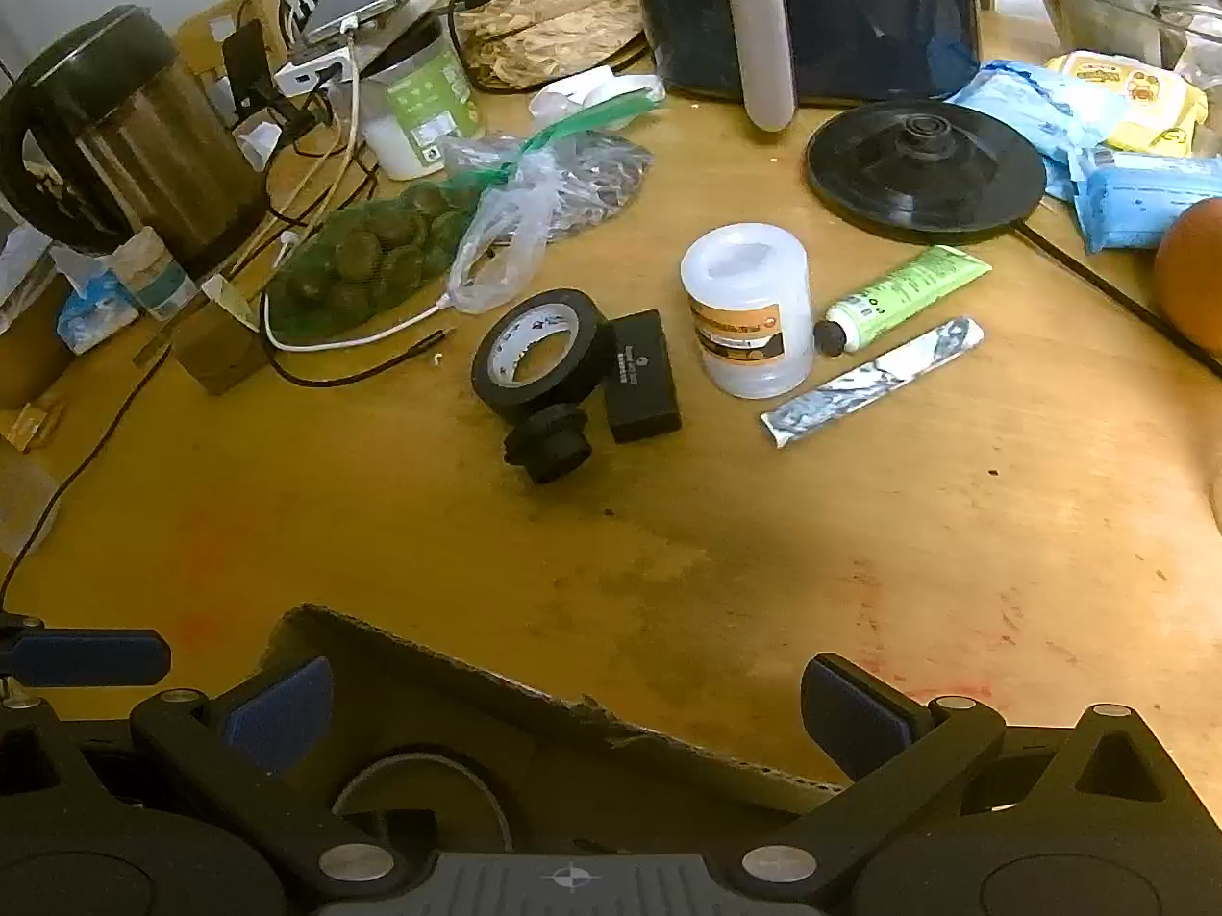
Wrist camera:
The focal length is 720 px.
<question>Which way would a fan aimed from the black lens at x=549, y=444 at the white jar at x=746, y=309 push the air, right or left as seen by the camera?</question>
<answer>right</answer>
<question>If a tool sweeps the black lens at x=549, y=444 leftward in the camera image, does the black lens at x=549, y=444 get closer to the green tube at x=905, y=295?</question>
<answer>no</answer>
